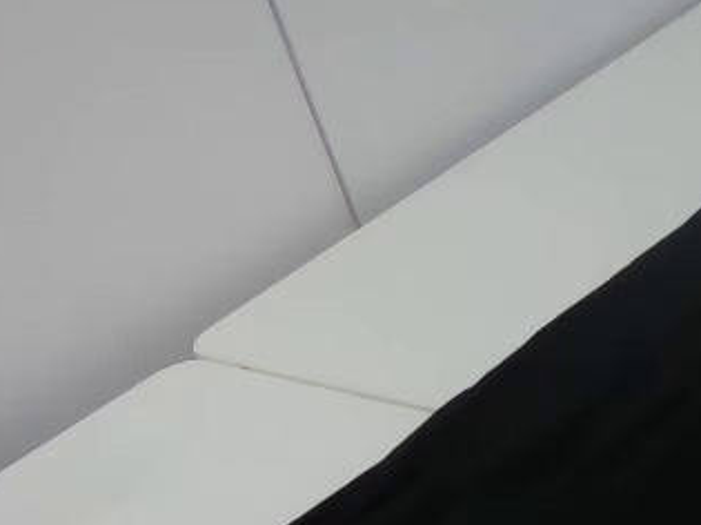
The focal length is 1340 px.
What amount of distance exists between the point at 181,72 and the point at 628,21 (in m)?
0.402

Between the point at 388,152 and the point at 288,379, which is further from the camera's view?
the point at 388,152

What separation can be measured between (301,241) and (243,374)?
192 mm

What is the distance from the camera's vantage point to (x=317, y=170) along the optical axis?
0.980 m

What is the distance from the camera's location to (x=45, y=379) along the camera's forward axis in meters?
0.886

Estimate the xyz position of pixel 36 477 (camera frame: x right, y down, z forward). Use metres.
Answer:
(-0.186, 0.127, 0.785)

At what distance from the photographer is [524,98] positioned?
3.522ft

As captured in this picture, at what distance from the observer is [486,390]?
671 mm

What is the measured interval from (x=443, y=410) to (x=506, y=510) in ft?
0.358

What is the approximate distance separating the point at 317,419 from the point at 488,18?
443mm

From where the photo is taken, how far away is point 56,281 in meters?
0.882

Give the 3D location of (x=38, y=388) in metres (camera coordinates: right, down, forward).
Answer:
(-0.207, 0.084, 0.885)

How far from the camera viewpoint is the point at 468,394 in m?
0.673

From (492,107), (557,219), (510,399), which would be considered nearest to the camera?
(510,399)

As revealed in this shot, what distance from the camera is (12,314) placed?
86.9 centimetres

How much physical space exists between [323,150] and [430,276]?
18.3 centimetres

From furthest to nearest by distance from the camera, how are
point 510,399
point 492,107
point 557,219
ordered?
point 492,107 > point 557,219 > point 510,399

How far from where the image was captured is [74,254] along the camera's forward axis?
88.7 centimetres

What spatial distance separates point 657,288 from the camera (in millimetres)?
704

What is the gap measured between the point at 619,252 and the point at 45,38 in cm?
38.2

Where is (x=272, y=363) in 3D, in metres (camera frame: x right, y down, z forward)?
(-0.047, 0.061, 0.804)

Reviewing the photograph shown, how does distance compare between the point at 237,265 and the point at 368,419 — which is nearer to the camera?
the point at 368,419
